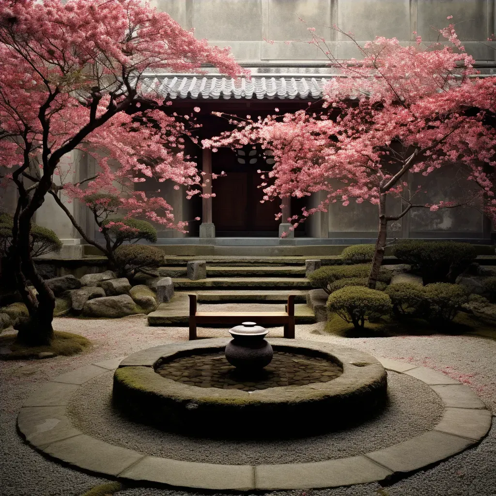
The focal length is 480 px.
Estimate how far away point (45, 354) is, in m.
6.566
